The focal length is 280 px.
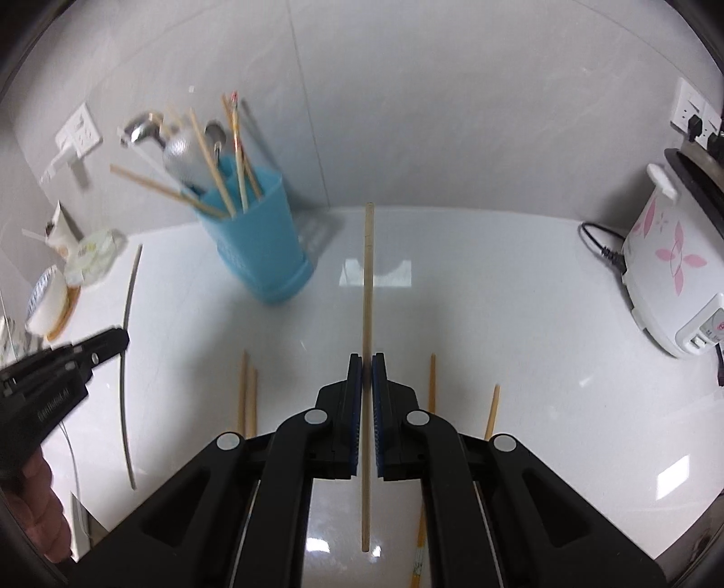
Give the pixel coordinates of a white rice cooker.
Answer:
(670,272)

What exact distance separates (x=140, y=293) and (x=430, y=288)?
461 millimetres

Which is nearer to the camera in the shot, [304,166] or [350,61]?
[350,61]

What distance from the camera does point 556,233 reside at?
34.8 centimetres

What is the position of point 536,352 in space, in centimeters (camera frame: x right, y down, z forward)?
(17.9, 6.2, 25.6)

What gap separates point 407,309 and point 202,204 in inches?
9.90

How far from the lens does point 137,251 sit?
42.2 centimetres

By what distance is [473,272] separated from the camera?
1.051 ft

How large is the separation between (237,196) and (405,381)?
267mm

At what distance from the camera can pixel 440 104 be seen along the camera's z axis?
256mm

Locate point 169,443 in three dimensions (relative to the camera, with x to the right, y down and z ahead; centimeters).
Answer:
(-22.9, 16.9, 22.3)

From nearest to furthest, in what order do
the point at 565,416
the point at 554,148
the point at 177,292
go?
the point at 565,416 < the point at 554,148 < the point at 177,292

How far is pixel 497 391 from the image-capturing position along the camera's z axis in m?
0.239

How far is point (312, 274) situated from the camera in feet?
1.113

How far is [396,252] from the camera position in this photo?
348 millimetres

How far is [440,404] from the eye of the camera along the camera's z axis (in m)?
0.240

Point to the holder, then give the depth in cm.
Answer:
(258, 244), 24.7 cm

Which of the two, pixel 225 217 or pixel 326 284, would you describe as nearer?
pixel 225 217

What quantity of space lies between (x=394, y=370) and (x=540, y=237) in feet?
0.946
